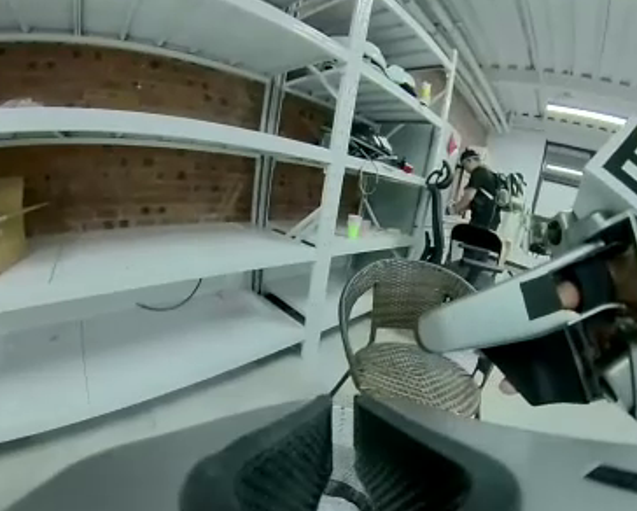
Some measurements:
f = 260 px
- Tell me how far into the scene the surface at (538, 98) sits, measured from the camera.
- Roughly 3007mm.
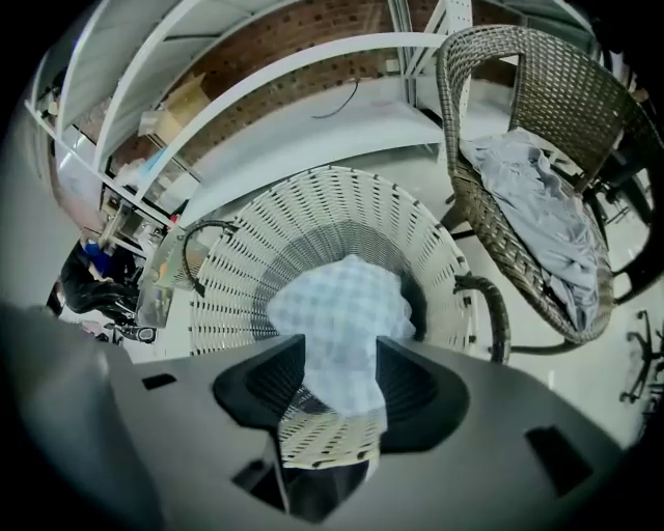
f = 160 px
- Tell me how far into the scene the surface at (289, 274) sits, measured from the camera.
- Roughly 407mm.
